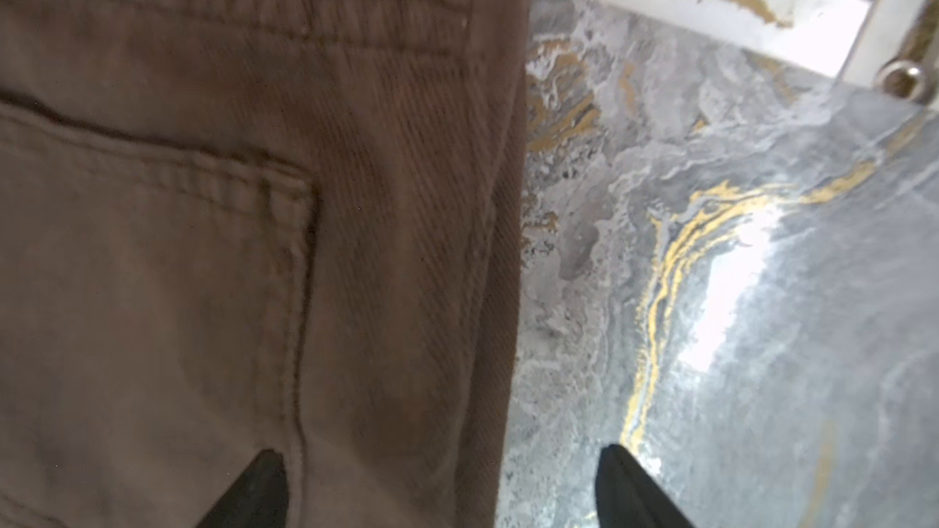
(1) To bring the back pocket and the gripper together by moving only the gripper, which way should it go in the camera view: left or right?
a) right
b) left
Solution: b
(2) Moving the back pocket the least distance sideways to touch a side border, which border, right or left, would it touch?
a) left
b) right
Solution: a
